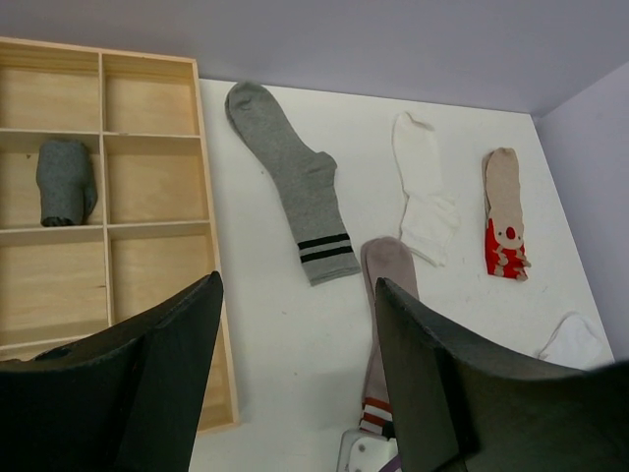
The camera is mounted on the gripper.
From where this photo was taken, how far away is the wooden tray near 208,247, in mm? 460 millimeters
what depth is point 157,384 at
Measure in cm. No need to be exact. 9 centimeters
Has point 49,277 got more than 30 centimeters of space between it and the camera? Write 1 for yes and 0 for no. 1
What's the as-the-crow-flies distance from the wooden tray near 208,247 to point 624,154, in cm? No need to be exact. 74 centimeters
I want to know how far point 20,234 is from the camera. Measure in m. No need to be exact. 0.37 meters
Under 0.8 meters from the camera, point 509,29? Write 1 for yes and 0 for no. 1
